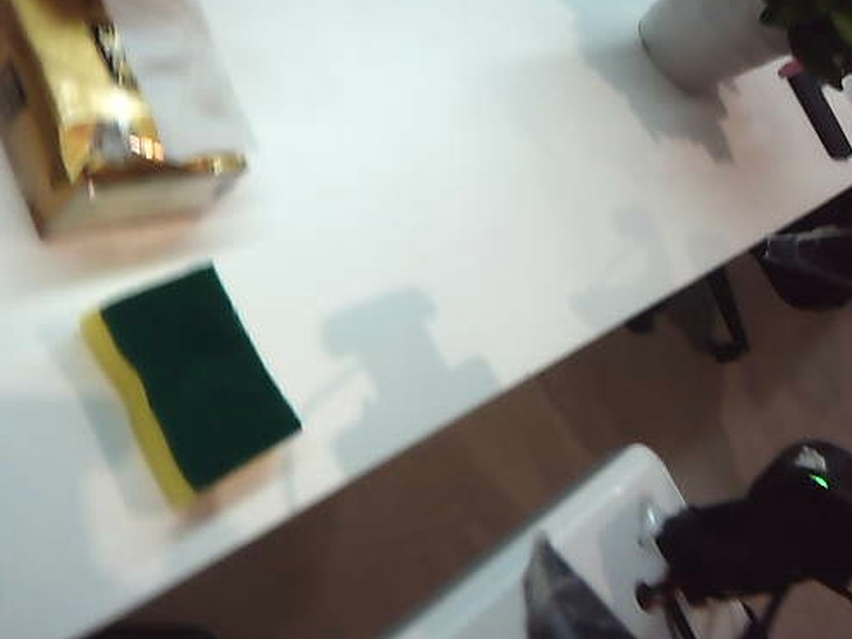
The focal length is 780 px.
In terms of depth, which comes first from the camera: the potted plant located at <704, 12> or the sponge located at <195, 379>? the sponge
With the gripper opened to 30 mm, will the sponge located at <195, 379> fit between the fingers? no
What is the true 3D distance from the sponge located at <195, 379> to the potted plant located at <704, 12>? 75.5 cm
